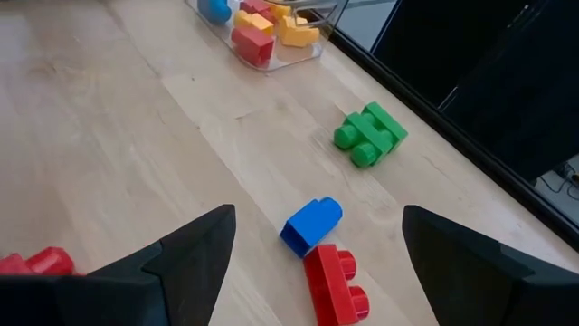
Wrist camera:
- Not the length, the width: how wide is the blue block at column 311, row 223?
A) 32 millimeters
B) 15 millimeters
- A)
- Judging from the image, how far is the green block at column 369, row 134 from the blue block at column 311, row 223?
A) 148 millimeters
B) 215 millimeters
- A)
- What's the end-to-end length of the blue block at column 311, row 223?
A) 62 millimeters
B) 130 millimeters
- A)
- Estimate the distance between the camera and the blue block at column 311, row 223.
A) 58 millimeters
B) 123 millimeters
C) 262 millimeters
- C)
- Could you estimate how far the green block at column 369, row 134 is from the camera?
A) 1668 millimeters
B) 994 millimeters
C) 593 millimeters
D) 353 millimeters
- D)
